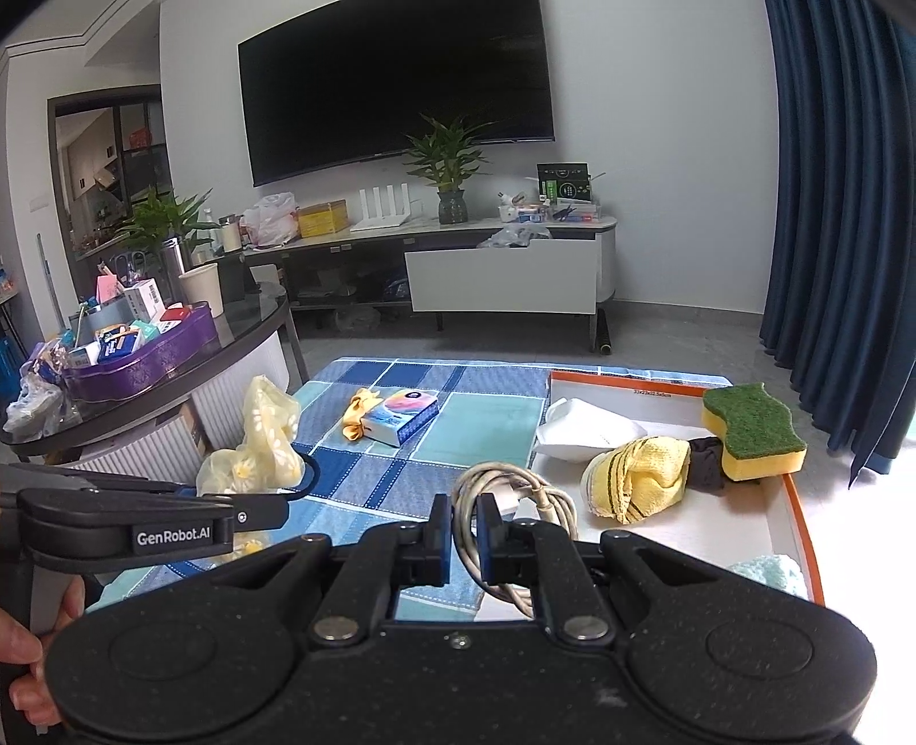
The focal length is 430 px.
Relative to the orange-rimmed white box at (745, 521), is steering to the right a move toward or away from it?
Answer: Toward.
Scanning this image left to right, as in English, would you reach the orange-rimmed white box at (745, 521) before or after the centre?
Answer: After.
